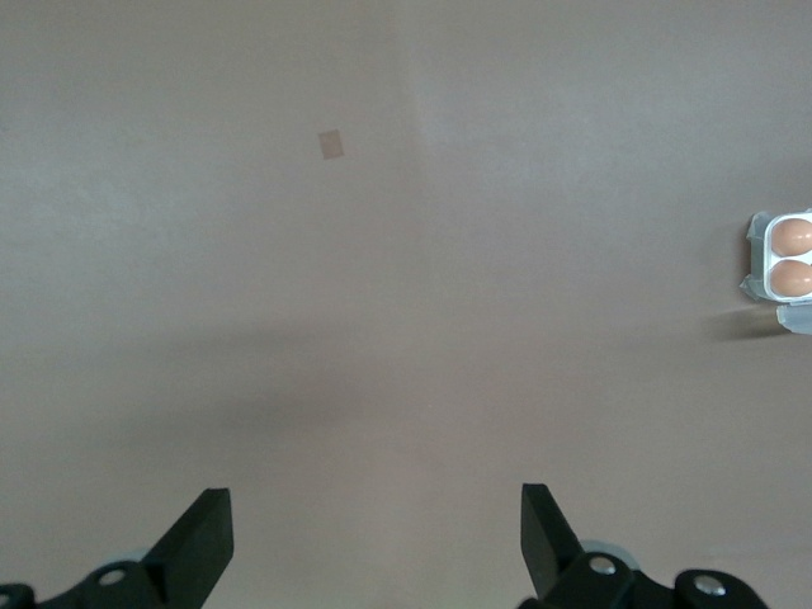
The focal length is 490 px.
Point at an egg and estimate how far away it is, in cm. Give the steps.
Location: (791, 234)
Edges: (791, 218), (791, 255)
Span in pixels = 255 − 218 = 37 px
Real span ≈ 4.0 cm
Depth = focal length × real span / span in pixels = 490 × 4.0 / 37 = 53.0 cm
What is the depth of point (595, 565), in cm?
10.4
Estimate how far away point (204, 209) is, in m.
0.571
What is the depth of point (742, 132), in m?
0.557
